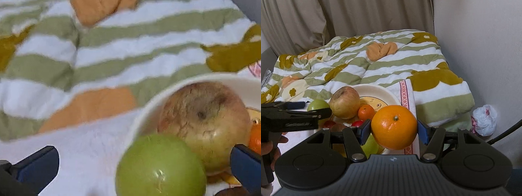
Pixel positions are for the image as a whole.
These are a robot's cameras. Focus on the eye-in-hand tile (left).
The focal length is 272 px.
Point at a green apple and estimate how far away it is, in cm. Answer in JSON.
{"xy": [161, 176], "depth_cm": 14.1}
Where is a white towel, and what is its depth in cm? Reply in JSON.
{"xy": [80, 160], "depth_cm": 22.5}
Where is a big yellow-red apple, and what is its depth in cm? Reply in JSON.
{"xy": [204, 120], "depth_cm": 18.0}
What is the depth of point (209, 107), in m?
0.186
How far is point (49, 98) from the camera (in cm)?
49.5
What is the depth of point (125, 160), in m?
0.152
